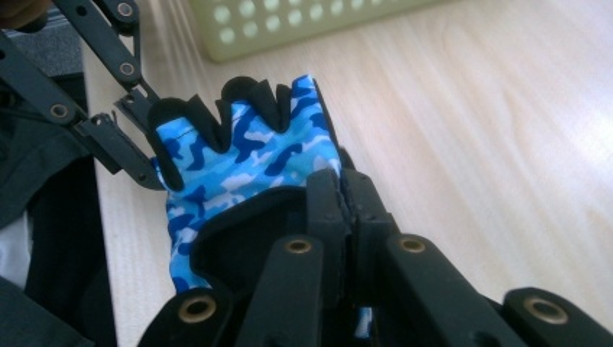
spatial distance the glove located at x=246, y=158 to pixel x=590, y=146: 0.217 meters
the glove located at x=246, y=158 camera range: 0.105 meters
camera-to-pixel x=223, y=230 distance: 0.098 meters
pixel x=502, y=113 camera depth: 0.203 meters
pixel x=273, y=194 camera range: 0.097 meters
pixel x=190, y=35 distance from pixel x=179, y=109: 0.152 meters
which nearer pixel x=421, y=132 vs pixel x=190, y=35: pixel x=421, y=132
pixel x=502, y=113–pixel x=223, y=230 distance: 0.195 meters
